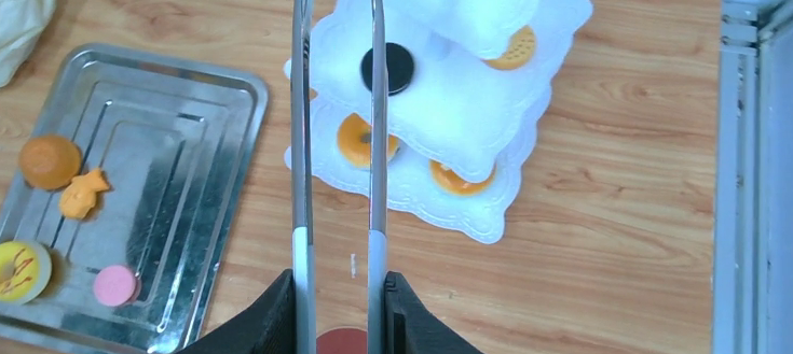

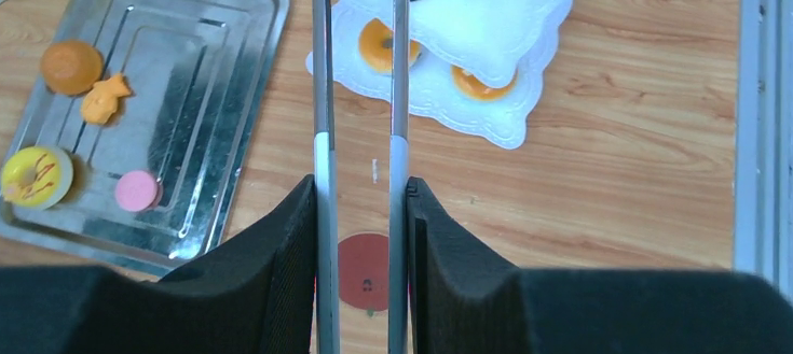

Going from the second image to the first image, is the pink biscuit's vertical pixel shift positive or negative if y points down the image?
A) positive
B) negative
A
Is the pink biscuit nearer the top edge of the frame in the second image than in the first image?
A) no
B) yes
B
